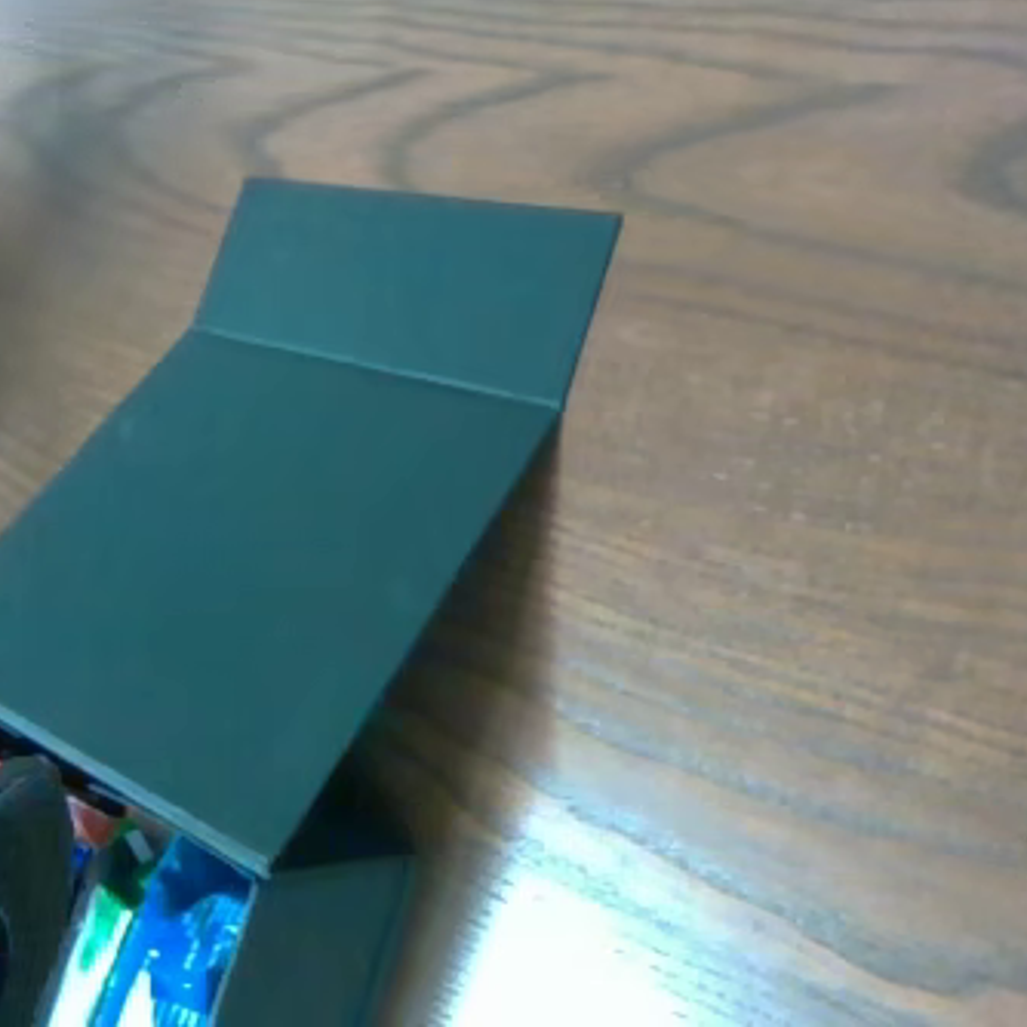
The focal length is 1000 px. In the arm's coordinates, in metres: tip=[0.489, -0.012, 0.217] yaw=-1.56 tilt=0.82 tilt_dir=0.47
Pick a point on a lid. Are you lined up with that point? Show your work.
Lid: at (176, 625)
Where the gripper would land if it went straight down: (879, 790)
Offset right in the image ≈ -0.224 m
Offset up in the image ≈ 0.051 m
Image right, in the arm's axes = (cos(yaw), sin(yaw)) = (cos(-1.56), sin(-1.56)) = (0.011, -1.000)
Image up, in the arm's axes = (-sin(yaw), cos(yaw)) = (1.000, 0.011)
Move = offset right × image right + offset up × image up = -0.224 × (0.011, -1.000) + 0.051 × (1.000, 0.011) = (0.049, 0.225) m
Goal = tip + move = (0.489, -0.012) + (0.049, 0.225) = (0.538, 0.213) m
Distance to move = √(0.049² + 0.225²) = 0.230 m
Lined up (within 0.02 m)? 0.230 ≥ 0.02, so no
